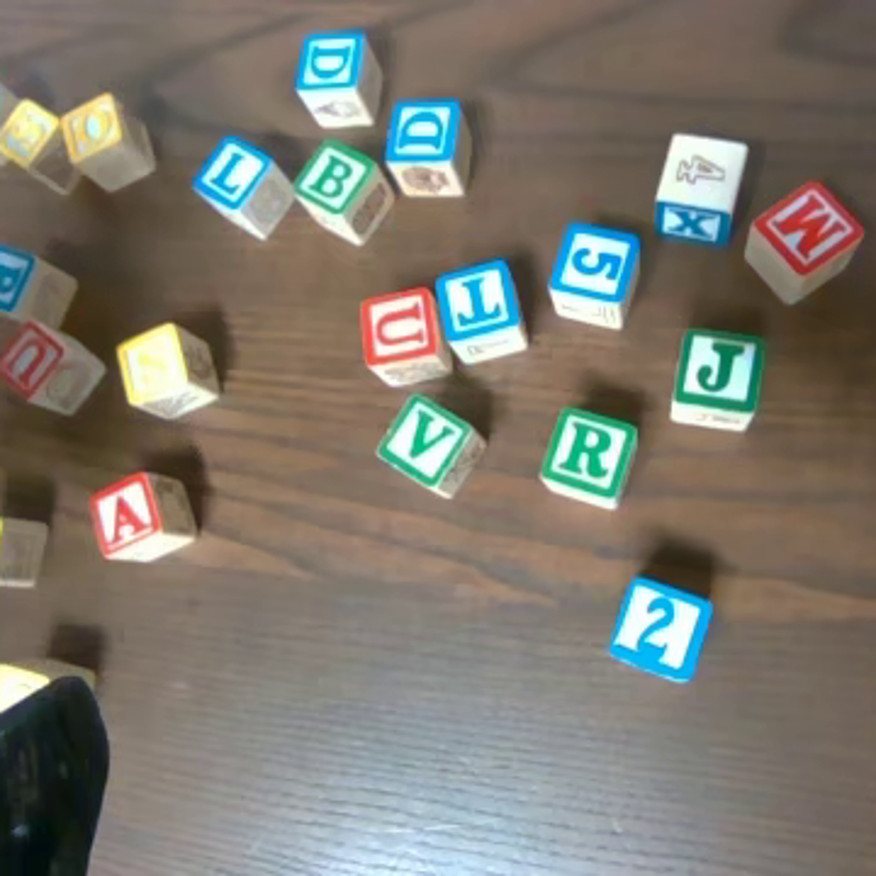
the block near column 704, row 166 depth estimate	12.3 in
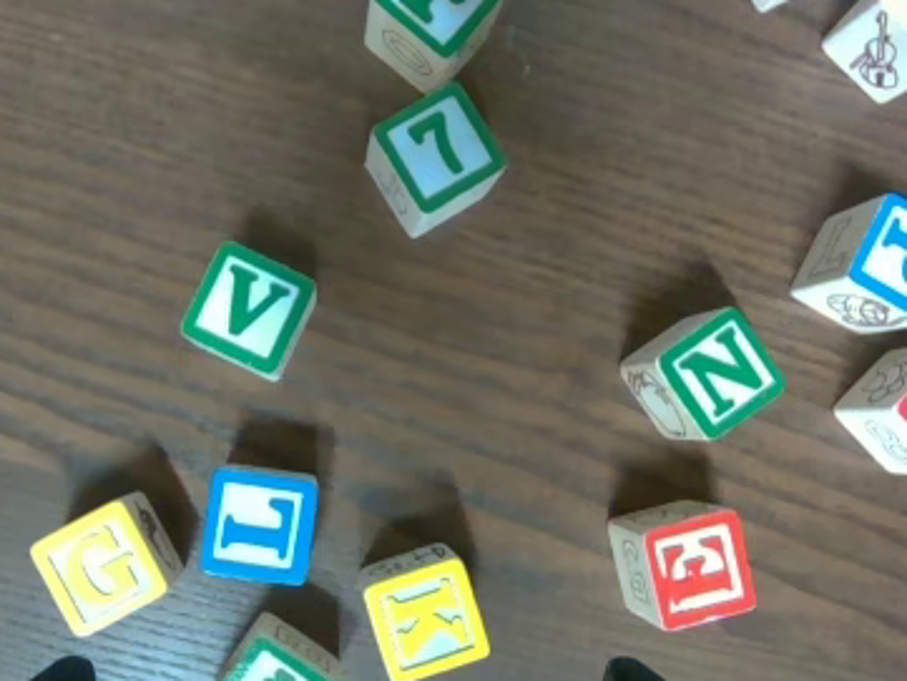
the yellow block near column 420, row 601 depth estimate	9.2 in
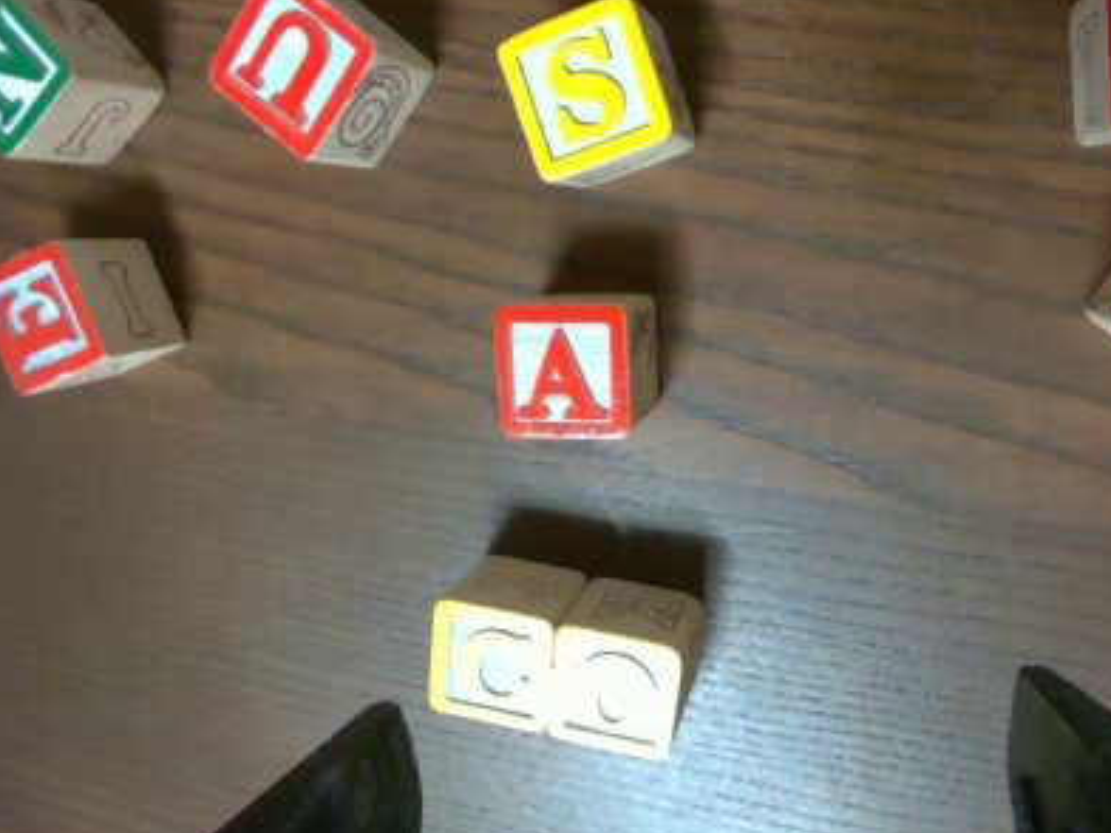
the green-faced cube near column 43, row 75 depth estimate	8.1 in
